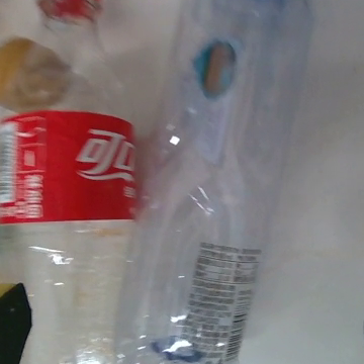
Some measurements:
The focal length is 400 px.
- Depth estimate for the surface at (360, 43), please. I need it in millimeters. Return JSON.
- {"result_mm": 169}
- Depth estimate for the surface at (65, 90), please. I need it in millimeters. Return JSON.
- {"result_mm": 202}
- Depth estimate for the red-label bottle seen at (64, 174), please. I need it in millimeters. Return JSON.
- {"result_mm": 160}
